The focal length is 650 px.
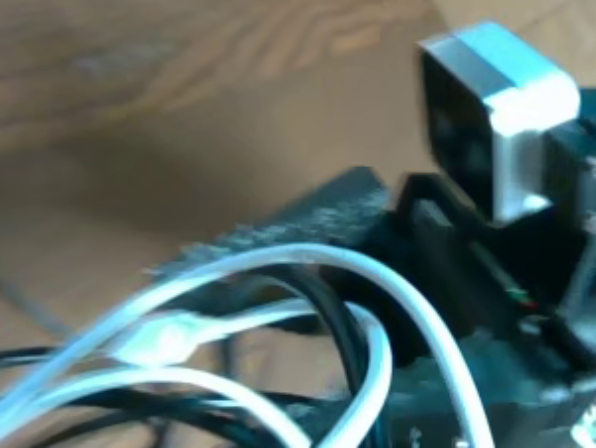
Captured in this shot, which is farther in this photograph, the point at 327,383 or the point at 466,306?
the point at 327,383

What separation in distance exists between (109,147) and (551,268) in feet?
1.03

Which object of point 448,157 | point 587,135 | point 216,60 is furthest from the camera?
point 216,60

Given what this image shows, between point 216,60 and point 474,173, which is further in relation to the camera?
point 216,60

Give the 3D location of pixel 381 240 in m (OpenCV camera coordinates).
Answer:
(0.028, 0.006, 0.209)

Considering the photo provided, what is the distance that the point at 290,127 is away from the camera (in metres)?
0.56

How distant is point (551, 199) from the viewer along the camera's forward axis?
0.16m

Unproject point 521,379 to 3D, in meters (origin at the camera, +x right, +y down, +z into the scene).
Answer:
(0.058, 0.040, 0.160)

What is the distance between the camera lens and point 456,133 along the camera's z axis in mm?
162

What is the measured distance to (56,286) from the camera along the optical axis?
376 mm

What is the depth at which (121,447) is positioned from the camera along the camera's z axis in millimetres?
364

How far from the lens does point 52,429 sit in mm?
347

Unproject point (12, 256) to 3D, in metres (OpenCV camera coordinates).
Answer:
(-0.151, 0.018, 0.366)

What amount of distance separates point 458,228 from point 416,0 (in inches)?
26.58

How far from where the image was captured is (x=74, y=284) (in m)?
0.38

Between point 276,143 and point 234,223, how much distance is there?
94 mm

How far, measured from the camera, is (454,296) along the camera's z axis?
18.1cm

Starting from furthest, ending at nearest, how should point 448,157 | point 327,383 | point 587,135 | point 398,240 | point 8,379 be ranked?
point 327,383
point 8,379
point 398,240
point 448,157
point 587,135

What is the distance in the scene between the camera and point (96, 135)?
16.86 inches

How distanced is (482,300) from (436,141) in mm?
47

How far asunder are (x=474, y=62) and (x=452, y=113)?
0.045 ft

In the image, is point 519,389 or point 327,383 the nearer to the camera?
point 519,389

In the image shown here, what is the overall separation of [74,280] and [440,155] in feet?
0.88
